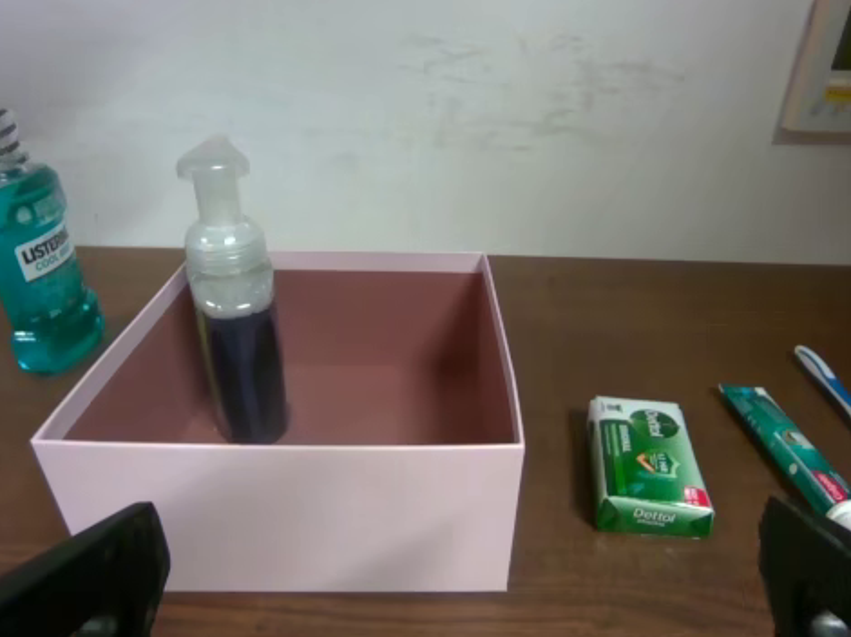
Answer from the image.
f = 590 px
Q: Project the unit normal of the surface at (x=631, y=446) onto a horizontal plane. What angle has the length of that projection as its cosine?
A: 89°
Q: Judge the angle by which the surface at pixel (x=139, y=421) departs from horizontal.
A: 88°
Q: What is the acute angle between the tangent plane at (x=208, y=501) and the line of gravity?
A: 1°
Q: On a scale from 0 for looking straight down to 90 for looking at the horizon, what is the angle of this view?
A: 61°
